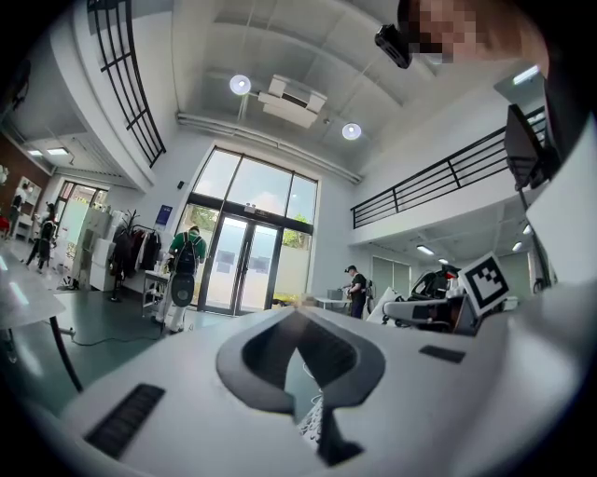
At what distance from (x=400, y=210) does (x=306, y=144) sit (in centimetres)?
372.2

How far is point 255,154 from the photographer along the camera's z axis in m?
3.900

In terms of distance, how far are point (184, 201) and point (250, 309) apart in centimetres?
312.5

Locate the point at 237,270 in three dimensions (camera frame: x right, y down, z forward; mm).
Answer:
(-1449, 793, 3225)

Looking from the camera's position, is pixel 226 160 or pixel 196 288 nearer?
pixel 196 288

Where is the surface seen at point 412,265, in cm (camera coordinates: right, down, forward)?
(604.0, 141.0, 606.9)

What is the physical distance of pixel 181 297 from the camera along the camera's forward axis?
4.810 ft

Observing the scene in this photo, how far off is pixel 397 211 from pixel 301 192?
2.915m

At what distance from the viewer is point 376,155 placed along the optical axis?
158.51 inches

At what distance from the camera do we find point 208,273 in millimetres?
2915

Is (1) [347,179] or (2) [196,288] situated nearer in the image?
(2) [196,288]

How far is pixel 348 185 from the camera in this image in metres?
4.980

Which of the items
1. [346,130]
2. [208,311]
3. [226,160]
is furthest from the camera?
[226,160]

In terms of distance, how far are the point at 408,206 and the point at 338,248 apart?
226.9cm

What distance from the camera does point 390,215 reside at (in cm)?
325.8

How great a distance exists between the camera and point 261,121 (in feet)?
12.778

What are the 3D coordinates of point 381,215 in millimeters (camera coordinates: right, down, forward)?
(2457, -653, 3685)

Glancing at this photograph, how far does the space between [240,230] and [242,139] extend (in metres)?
2.820

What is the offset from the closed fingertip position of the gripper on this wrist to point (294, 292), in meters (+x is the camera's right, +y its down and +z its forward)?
(-0.082, 1.407, 3.541)

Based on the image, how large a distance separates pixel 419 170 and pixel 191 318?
6.132m

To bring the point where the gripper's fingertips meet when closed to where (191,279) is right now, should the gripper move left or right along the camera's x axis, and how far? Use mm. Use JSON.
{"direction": "left", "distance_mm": 1435}

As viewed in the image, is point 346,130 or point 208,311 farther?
point 346,130

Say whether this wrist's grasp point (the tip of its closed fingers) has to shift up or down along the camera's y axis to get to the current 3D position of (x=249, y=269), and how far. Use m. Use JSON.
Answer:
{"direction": "down", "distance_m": 0.734}

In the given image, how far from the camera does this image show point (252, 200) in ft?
12.329

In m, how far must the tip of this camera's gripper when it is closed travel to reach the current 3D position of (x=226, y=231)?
3.672

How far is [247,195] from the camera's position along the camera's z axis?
3.741 meters

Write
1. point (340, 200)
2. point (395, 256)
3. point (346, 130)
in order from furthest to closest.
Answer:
1. point (395, 256)
2. point (340, 200)
3. point (346, 130)
